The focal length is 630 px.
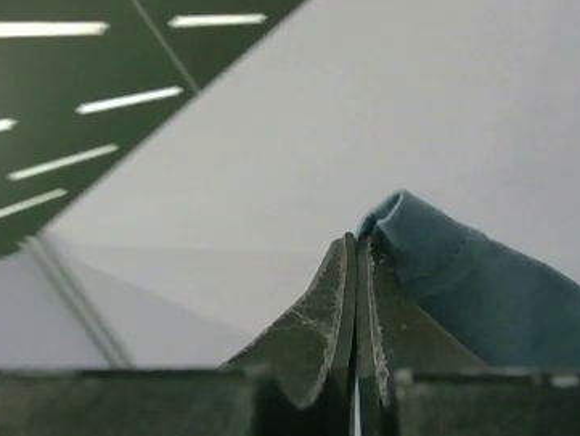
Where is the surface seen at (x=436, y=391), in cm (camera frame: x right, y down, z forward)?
(0.8, 0.9, 3.3)

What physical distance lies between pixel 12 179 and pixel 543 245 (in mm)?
2480

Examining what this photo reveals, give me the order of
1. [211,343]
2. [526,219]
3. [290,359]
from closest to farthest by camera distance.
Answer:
[290,359] < [526,219] < [211,343]

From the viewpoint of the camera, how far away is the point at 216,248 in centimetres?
103.7

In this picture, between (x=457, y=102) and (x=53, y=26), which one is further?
(x=53, y=26)

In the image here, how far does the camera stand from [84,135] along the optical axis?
269.3 cm

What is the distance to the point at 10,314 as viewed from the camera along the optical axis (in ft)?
3.743

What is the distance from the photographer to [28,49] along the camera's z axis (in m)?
2.182

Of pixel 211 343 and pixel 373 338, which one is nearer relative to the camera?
pixel 373 338

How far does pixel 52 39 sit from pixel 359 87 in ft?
5.480

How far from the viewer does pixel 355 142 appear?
2.871 ft

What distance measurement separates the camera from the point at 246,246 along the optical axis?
3.318ft

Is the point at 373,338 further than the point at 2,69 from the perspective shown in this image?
No

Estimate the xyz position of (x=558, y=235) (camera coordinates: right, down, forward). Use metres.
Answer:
(0.357, 0.025, 0.805)

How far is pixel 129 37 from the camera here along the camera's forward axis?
7.557 ft

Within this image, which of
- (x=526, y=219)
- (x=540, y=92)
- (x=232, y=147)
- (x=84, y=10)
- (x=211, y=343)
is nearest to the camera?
(x=540, y=92)

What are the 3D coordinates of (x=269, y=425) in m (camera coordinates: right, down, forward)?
(-0.001, 0.013, 0.040)

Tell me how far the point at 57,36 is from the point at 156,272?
4.595 feet

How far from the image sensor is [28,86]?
2.330 metres

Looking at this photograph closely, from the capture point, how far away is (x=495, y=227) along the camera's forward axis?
0.837 metres

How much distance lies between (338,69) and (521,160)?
0.901 ft

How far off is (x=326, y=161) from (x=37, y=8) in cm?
154.8

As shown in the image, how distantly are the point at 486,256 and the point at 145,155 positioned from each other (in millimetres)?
912
